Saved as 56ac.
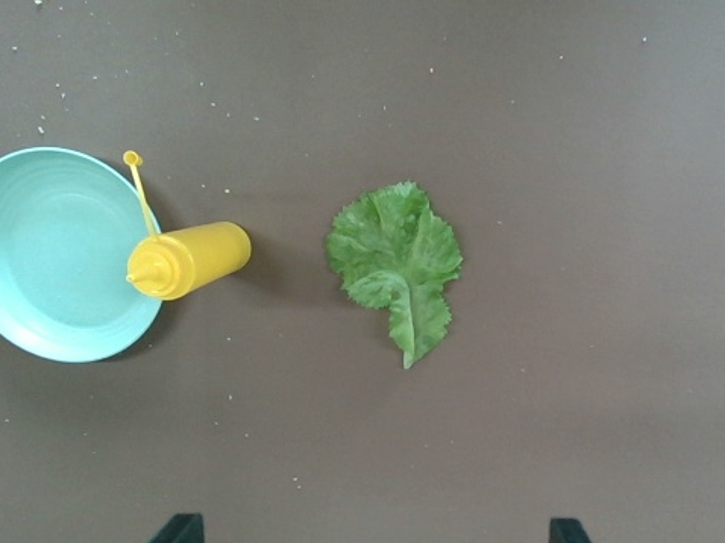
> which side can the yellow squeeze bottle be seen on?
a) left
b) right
a
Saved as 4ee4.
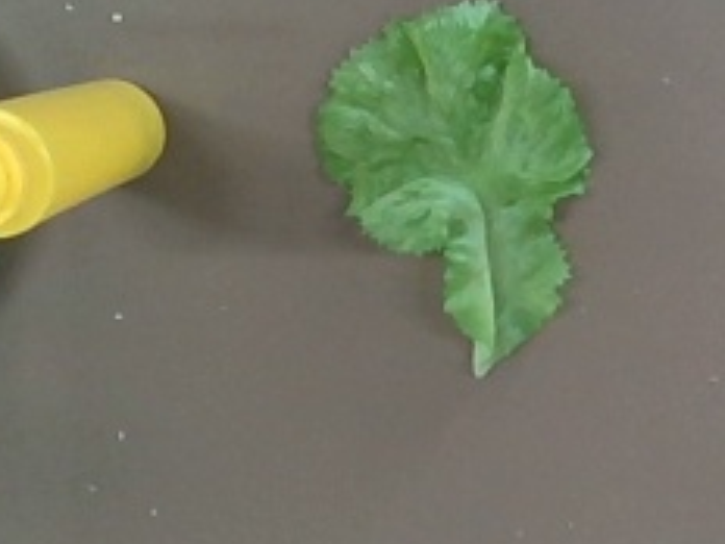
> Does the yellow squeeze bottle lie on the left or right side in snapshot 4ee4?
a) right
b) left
b
